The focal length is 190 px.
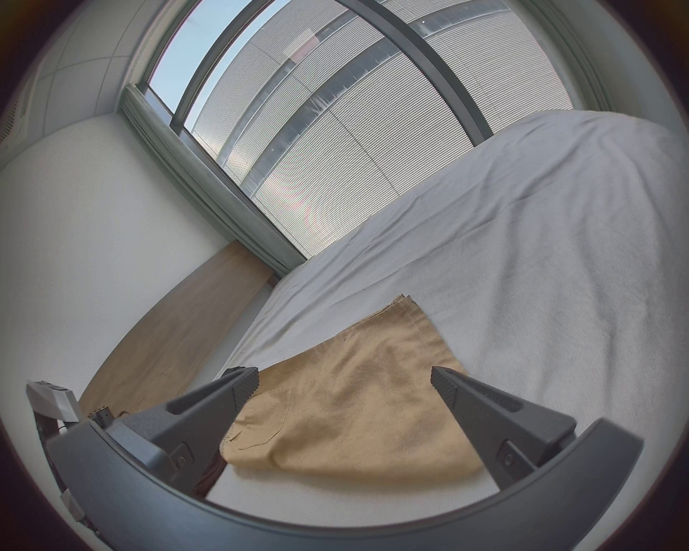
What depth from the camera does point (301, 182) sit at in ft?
3.62

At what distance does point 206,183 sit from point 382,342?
56.55 inches

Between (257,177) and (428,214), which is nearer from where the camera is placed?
(428,214)

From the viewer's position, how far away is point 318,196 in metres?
1.14

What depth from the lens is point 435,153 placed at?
0.87m

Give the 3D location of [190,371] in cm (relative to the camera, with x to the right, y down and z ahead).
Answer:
(-75.6, 47.2, 69.3)

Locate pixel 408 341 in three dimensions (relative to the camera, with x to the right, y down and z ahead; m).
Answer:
(0.084, 0.086, 0.228)

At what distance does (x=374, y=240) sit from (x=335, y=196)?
61.7 centimetres

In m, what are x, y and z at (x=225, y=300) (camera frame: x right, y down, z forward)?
(-0.729, 0.155, 1.030)

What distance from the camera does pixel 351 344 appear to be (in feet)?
0.96

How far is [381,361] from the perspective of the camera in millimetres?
225

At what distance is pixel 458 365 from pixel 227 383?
0.20 meters

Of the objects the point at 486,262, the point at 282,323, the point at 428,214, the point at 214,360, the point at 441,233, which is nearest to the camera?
the point at 486,262

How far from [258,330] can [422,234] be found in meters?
0.77

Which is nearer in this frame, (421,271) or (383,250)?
(421,271)

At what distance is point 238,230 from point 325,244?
2.085 feet

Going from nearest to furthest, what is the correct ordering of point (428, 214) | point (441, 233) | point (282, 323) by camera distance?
point (441, 233) < point (428, 214) < point (282, 323)

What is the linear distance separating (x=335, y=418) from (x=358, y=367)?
7.2 cm

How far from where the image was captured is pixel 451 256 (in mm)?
304

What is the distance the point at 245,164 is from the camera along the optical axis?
1.10m

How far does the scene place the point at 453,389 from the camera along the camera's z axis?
0.07 m

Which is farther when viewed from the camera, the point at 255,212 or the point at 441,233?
the point at 255,212

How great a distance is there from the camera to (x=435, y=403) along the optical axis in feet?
0.49
